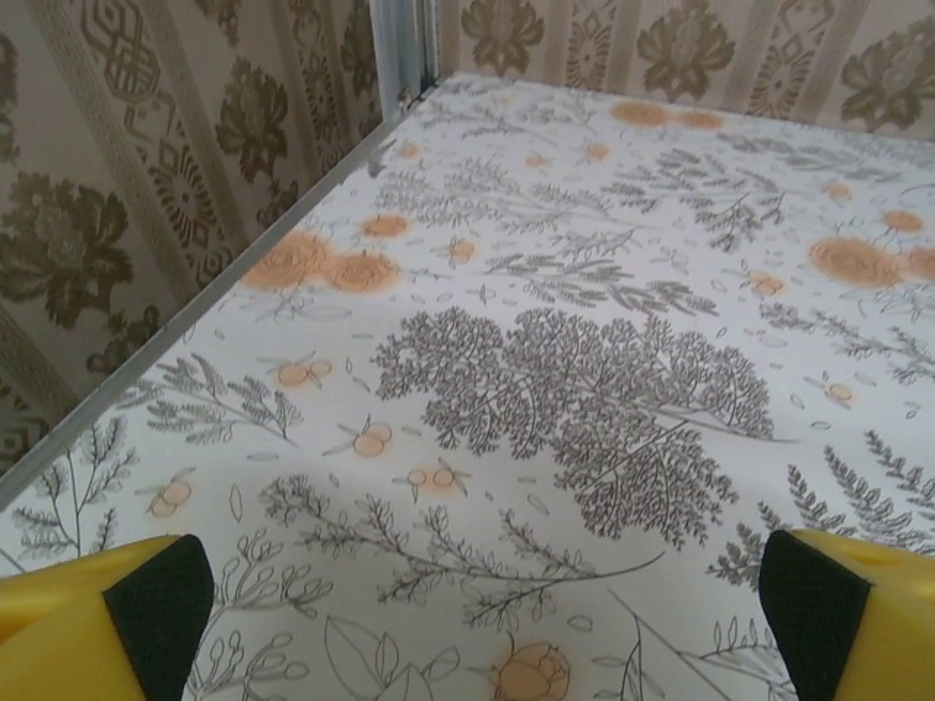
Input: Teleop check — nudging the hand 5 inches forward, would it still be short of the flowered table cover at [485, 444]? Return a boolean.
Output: False
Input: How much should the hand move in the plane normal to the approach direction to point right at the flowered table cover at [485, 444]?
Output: Right by 0.1 inches, then down by 1.9 inches
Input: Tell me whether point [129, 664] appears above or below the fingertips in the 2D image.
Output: Below
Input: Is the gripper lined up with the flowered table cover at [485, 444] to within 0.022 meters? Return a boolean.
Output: False
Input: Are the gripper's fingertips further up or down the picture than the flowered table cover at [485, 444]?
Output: Down
